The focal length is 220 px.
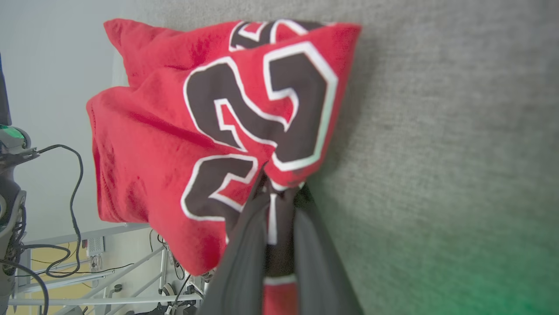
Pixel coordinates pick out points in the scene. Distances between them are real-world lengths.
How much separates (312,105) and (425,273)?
6.1 cm

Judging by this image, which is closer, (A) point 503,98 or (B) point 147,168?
(A) point 503,98

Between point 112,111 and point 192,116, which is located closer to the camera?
point 192,116

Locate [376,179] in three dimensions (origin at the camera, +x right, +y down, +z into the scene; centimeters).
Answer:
(3.1, 0.8, 6.8)

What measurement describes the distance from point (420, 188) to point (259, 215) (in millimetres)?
49

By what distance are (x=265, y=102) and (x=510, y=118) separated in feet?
0.220

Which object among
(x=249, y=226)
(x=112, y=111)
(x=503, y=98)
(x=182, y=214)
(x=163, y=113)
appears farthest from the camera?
(x=112, y=111)

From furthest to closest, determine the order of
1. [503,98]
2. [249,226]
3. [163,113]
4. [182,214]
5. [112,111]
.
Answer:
1. [112,111]
2. [163,113]
3. [182,214]
4. [249,226]
5. [503,98]

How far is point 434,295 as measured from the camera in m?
0.062

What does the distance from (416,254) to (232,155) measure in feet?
0.273

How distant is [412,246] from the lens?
2.52 inches

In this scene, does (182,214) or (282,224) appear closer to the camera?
(282,224)

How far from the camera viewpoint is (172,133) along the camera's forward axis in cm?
12.7

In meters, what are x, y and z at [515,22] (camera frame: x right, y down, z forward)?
(0.052, -0.029, 0.044)

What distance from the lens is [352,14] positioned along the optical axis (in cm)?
6.8

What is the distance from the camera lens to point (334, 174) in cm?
7.8

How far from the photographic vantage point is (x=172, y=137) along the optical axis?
119 mm

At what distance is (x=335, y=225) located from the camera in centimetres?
8.1

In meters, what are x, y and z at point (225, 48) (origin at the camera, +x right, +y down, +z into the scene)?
(-0.027, -0.052, 0.105)

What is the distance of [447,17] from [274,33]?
0.052 meters

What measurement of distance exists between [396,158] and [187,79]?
10.0 centimetres

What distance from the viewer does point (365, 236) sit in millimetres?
74

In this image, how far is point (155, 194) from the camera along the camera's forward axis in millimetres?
123
